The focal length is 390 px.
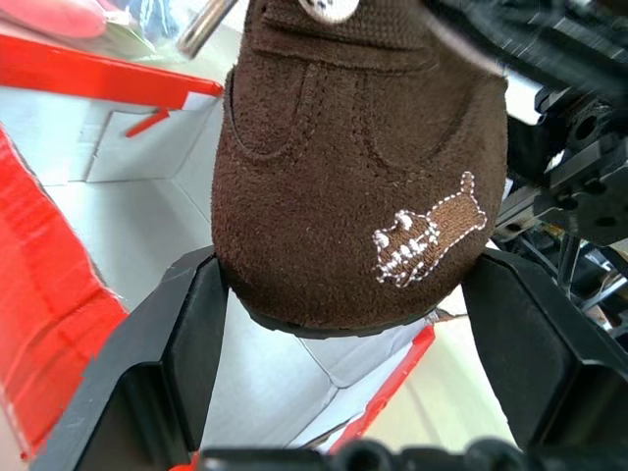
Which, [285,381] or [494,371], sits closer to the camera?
[494,371]

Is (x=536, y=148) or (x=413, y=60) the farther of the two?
(x=536, y=148)

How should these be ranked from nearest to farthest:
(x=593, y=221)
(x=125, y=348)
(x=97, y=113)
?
(x=125, y=348) < (x=593, y=221) < (x=97, y=113)

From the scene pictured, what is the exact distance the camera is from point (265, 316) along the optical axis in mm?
91

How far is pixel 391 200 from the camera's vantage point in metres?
0.078

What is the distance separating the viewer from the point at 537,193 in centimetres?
13.6

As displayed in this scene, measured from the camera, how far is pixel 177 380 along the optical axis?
0.064 metres

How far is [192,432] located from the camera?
0.070 metres

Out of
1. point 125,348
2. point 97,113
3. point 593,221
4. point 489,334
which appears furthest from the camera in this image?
point 97,113

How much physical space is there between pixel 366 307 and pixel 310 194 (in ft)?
0.088

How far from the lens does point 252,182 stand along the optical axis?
81mm

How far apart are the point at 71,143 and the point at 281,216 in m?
0.185

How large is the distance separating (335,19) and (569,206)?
0.345ft

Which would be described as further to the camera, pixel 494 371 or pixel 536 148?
pixel 536 148

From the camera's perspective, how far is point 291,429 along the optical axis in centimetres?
20.6

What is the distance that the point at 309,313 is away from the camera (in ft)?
0.278

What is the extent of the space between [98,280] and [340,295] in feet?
0.256

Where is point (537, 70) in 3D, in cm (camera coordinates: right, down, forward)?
(4.9, -3.7, 8.5)

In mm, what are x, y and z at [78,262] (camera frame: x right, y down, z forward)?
(-71, 8, 117)

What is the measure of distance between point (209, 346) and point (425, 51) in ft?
0.244

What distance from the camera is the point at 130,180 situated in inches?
10.31

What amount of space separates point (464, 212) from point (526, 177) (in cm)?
7.0

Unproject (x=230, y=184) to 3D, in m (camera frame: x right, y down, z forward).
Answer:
(-0.018, -0.011, 0.084)
